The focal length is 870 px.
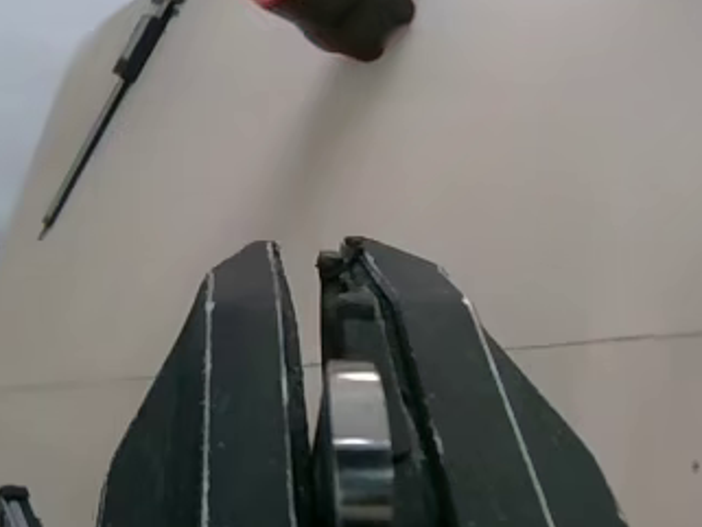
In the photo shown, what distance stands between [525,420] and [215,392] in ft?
0.08

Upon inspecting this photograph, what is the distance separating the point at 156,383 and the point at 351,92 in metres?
0.38

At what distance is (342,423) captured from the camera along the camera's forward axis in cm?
6.5

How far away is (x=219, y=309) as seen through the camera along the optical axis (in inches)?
3.11

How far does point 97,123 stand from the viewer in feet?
2.25

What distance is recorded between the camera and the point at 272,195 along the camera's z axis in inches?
17.68

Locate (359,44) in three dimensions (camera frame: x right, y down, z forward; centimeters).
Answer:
(0.4, -10.8, 42.2)

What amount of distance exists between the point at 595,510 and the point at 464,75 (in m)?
0.33

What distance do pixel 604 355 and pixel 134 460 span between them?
22.7 centimetres

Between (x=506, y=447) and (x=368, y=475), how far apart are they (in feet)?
0.04

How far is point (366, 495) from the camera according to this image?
6.2cm

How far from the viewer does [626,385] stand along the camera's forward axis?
10.43 inches

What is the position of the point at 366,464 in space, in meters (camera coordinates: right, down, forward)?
(0.001, 0.014, 0.063)

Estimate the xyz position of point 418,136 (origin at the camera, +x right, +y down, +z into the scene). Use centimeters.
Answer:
(2.9, -5.6, 38.4)

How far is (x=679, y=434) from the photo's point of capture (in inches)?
9.80

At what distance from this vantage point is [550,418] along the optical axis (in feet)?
0.24

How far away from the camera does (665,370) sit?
0.847ft
